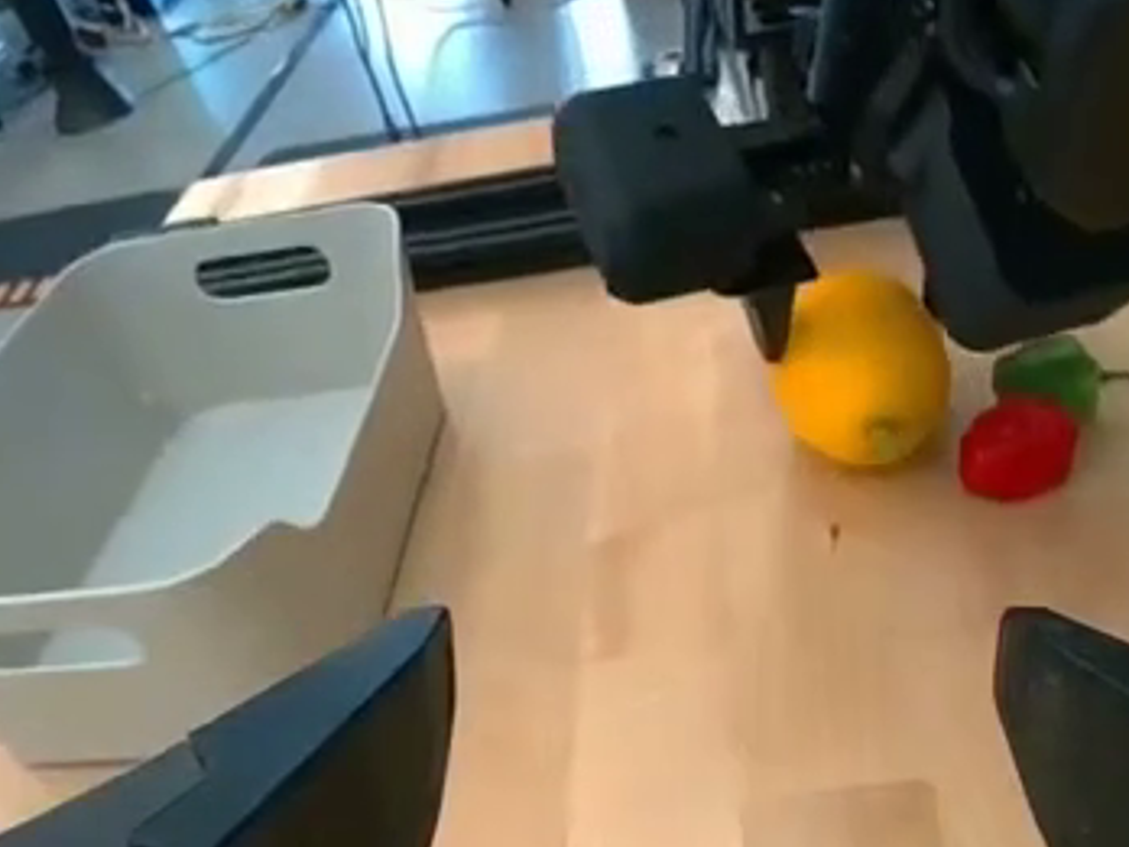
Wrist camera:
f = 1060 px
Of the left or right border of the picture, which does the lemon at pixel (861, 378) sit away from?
left
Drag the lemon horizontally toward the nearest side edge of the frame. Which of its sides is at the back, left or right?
left
